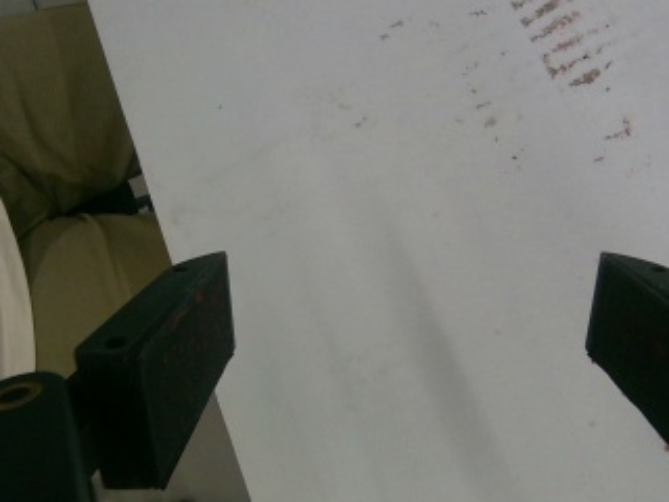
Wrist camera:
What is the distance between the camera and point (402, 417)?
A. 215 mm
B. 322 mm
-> A
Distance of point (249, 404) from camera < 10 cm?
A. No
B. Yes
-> A
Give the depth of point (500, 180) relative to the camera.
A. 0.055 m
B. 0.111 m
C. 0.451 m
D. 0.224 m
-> D
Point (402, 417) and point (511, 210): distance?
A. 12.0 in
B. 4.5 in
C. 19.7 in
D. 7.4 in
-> B
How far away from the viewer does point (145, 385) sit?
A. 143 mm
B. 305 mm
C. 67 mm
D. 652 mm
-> C
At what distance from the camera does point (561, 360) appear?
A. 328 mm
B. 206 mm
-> B
